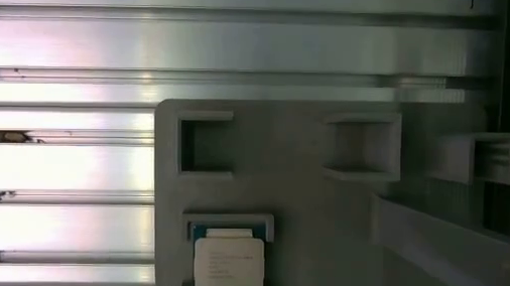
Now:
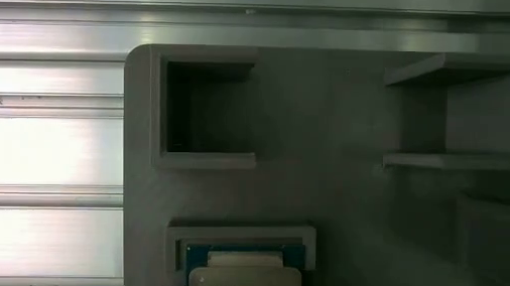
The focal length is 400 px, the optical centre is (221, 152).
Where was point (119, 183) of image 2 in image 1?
[149, 188]
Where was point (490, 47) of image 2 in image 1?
[396, 95]
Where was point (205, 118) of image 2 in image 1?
[205, 145]
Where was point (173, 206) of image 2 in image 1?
[185, 203]
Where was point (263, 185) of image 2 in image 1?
[244, 189]
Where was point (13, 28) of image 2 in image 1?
[78, 86]
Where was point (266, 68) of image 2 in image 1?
[245, 113]
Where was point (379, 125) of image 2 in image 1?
[320, 149]
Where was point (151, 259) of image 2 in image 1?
[171, 238]
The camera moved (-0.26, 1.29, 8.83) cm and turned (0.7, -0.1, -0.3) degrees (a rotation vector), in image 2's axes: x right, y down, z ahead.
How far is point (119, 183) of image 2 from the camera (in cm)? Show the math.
Match in image 1: (149, 188)
Lens distortion: small
With the camera's turn undone = (149, 188) rotated by (-0.7, 0.1, 0.3) degrees = (149, 193)
Parallax in x = 149 - 119 = 30 px
Pixels from centre = 149 - 221 = -72 px
Depth = (focal length * move right - pixels from centre * move ahead) / parallax = (400 * (-0.26) - (-72) * 8.83) / 30 = (-104 - (-635.76)) / 30 = 531.76 / 30 = 17.7 cm
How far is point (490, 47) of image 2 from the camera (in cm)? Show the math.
Match in image 1: (396, 95)
Lens distortion: small
With the camera's turn undone = (396, 95) rotated by (-0.7, 0.1, 0.3) degrees = (397, 101)
Parallax in x = 397 - 490 = -93 px
Pixels from centre = 397 - 221 = 176 px
Depth = (focal length * move right - pixels from centre * move ahead) / parallax = (400 * (-0.26) - 176 * 8.83) / (-93) = (-104 - 1554.08) / (-93) = -1658.08 / (-93) = 17.8 cm
